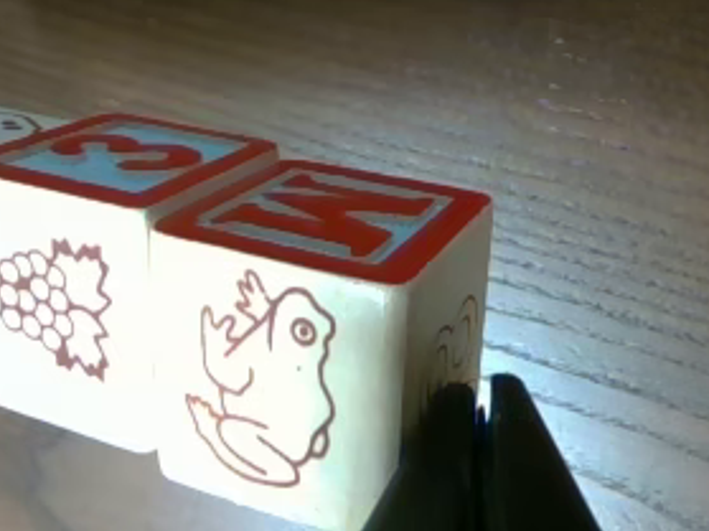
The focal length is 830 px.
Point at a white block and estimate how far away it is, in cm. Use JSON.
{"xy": [324, 265], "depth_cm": 8.0}
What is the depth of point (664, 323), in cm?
18.3
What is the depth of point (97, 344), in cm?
8.9
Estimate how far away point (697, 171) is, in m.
0.178
